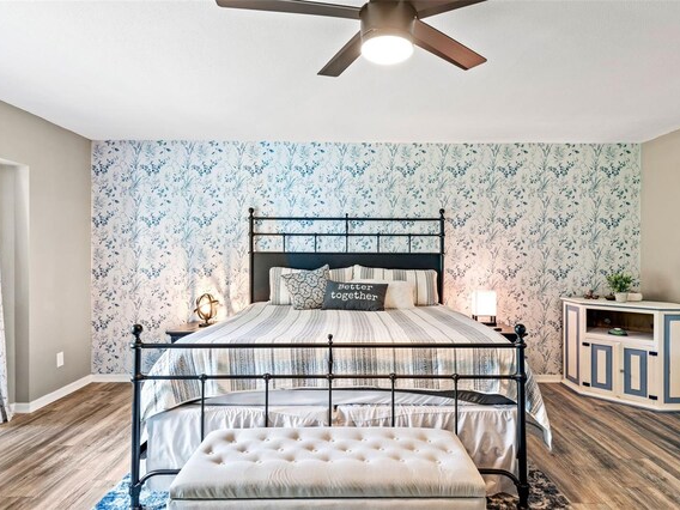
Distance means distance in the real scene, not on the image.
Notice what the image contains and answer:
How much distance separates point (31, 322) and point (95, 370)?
101 centimetres

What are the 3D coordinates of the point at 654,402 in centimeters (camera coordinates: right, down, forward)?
(259, 122, 366)

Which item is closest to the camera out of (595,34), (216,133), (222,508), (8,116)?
(222,508)

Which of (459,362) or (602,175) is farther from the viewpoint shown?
(602,175)

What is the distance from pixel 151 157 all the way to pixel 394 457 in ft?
12.7

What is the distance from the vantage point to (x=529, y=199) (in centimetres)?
447

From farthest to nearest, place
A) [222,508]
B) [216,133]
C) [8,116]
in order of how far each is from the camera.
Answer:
[216,133]
[8,116]
[222,508]

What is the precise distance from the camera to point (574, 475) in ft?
8.37

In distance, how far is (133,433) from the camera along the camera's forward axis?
7.17 ft

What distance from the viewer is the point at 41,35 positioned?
2.37 metres

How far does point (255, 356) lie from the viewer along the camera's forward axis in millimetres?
2353

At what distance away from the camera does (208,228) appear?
4553mm

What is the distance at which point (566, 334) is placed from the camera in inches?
170

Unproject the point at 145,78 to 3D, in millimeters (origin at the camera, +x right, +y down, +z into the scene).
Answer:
(-1243, -1130, 2925)

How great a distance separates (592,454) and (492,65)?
250cm

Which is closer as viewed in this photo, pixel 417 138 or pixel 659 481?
pixel 659 481

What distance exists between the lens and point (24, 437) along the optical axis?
124 inches

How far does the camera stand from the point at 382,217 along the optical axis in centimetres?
453

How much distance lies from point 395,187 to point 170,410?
3004 mm

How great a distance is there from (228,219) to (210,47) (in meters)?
2.24

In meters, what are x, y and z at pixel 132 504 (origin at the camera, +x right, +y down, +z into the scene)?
(-0.99, 1.20, 2.19)

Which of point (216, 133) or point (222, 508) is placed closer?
point (222, 508)

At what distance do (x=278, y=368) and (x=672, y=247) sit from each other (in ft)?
12.4
